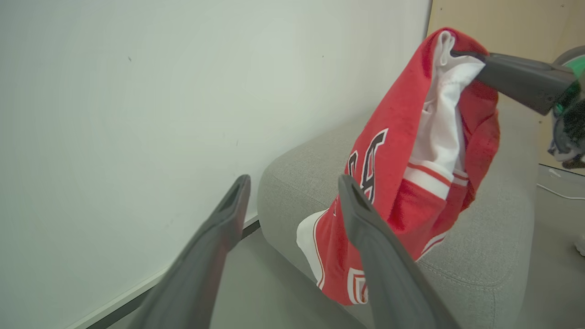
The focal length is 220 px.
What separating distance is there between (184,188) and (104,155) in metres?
0.189

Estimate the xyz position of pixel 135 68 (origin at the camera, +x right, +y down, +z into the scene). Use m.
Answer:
(-0.314, -0.208, 0.416)

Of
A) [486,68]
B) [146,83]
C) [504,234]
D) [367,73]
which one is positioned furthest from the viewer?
[367,73]

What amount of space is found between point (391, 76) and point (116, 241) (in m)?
1.291

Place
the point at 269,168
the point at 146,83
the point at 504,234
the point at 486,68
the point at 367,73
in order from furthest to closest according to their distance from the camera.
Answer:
the point at 367,73 → the point at 269,168 → the point at 146,83 → the point at 504,234 → the point at 486,68

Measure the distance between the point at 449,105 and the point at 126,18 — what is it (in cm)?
52.8

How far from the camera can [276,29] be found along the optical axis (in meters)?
0.590

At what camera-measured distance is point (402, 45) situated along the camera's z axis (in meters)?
1.084

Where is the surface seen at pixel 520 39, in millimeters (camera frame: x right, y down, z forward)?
(1011, -603, 916)

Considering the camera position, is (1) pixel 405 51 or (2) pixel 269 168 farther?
(1) pixel 405 51

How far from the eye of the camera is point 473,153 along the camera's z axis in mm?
176

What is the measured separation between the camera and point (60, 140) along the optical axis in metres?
0.375

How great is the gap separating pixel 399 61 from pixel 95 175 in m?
1.318

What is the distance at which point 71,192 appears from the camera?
0.410 m

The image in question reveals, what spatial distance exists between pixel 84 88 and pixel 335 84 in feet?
2.413

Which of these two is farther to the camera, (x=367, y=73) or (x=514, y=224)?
(x=367, y=73)

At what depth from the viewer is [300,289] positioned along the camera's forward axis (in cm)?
61.9

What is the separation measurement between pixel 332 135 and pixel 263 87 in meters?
0.245

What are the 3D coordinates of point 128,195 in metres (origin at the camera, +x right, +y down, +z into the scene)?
(-0.377, 0.048, 0.484)

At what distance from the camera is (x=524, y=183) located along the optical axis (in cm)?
45.5

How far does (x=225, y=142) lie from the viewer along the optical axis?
610 mm

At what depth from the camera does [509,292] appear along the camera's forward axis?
301 mm

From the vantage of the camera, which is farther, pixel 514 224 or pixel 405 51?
pixel 405 51
